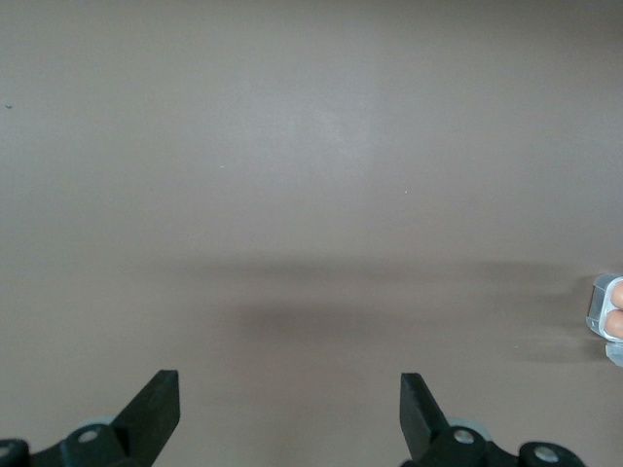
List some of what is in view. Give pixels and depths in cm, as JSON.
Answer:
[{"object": "box", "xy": [607, 319], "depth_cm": 56.3}]

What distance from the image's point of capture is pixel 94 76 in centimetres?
53.0

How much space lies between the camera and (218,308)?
1.908ft

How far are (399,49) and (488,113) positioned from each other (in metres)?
0.16

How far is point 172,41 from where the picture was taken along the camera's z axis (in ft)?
1.73

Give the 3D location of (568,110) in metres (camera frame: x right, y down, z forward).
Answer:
(0.374, -0.187, 0.549)

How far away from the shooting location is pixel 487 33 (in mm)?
532

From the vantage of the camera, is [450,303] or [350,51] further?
[450,303]

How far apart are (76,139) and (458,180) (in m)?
0.56

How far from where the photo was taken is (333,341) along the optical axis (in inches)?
23.33

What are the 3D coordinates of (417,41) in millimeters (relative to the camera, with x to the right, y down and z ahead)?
(146, -279, 532)

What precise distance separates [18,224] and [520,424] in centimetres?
85.1

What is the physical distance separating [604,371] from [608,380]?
19mm

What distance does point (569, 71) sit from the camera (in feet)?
1.78

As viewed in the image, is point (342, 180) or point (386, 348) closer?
point (342, 180)

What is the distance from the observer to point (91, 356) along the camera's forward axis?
1.932ft

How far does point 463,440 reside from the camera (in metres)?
0.10
